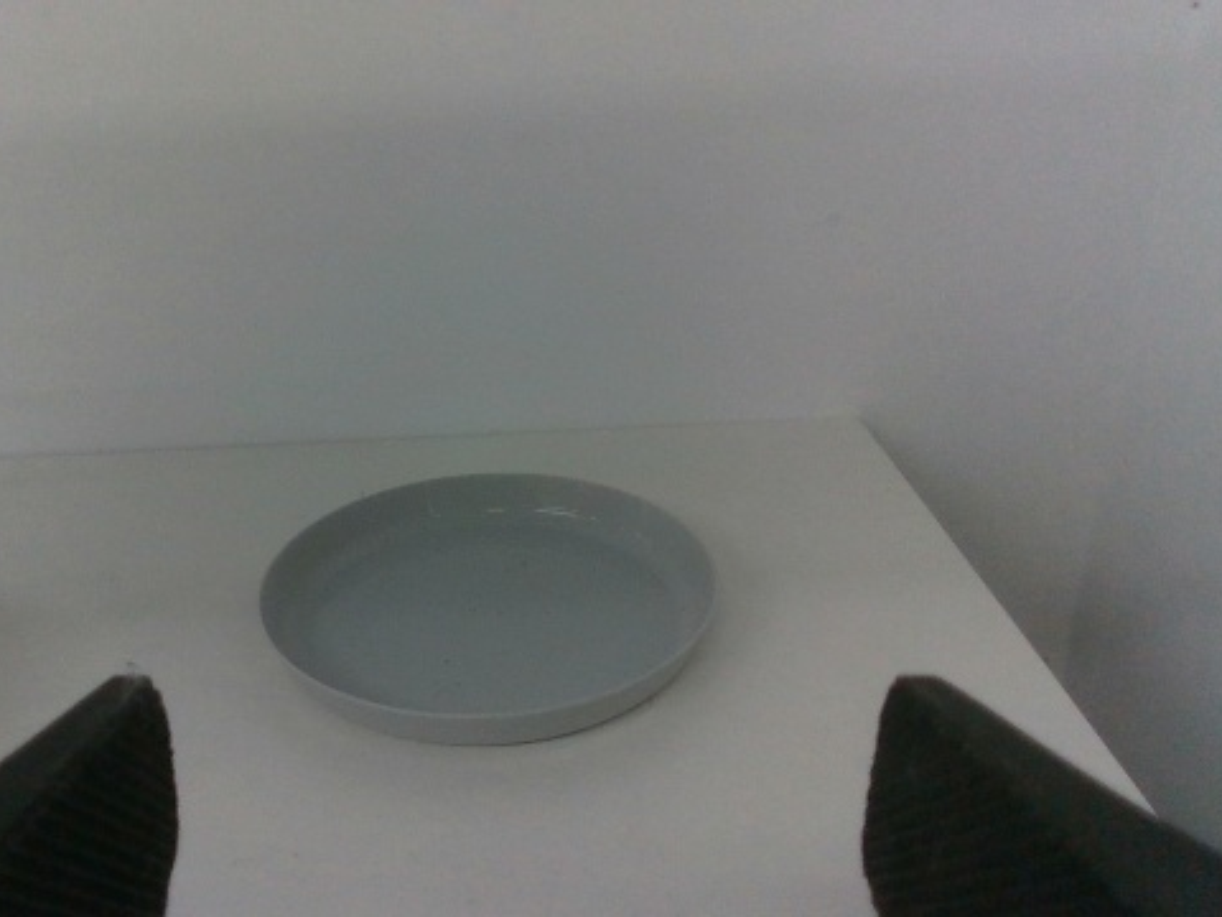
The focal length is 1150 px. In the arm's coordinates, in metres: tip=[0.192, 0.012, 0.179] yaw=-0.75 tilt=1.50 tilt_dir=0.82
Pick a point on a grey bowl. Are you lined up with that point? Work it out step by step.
Grey bowl: at (487, 607)
Spot straight below the gripper: below the picture
Error right in the picture ≈ -0.001 m
Error up in the picture ≈ 0.321 m
Picture right, in the arm's axes = (cos(yaw), sin(yaw)) = (cos(-0.75), sin(-0.75)) = (0.732, -0.682)
Picture up, in the arm's axes = (-sin(yaw), cos(yaw)) = (0.682, 0.732)
Move = error right × picture right + error up × picture up = -0.001 × (0.732, -0.682) + 0.321 × (0.682, 0.732) = (0.218, 0.236) m
Target = tip + move = (0.192, 0.012) + (0.218, 0.236) = (0.410, 0.248) m
Distance to move = √(0.218² + 0.236²) = 0.321 m
Lined up (within 0.02 m)? 0.321 ≥ 0.02, so no
